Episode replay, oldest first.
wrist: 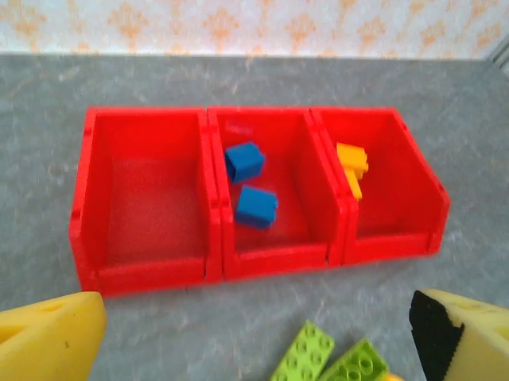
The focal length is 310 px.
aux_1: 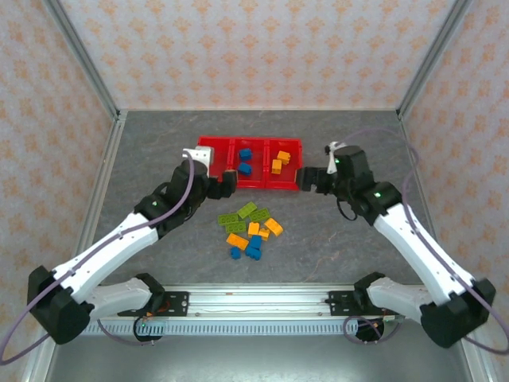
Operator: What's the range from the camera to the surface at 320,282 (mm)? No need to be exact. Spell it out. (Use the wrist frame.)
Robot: Three hundred thirty-seven millimetres.
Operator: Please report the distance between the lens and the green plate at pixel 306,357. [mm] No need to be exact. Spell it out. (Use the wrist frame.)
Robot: Two hundred seventy-six millimetres.
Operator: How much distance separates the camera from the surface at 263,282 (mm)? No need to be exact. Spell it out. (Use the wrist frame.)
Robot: Three hundred twenty-seven millimetres.
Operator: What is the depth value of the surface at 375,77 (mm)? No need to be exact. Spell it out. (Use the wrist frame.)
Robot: Five hundred sixty-five millimetres.
